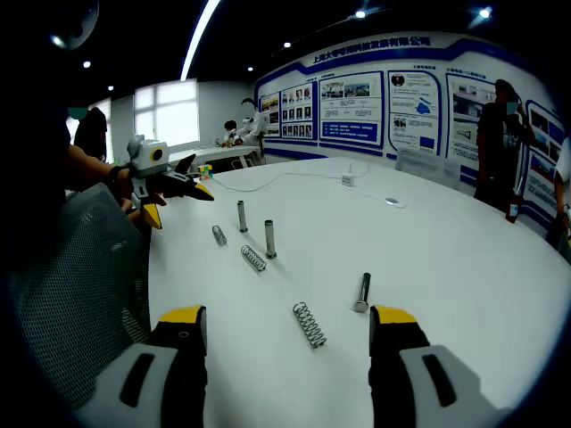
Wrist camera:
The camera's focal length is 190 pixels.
I'd like to know the distance between the wall posters at pixel 366,99 and point 392,159. Measure in cm. Just the number. -> 86
For point 277,107 and point 221,345, which is farther from the camera? -> point 277,107
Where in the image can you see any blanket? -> Not in frame
Find the distance between point 279,363 and the camera. Measure in cm. Just the number. -> 13
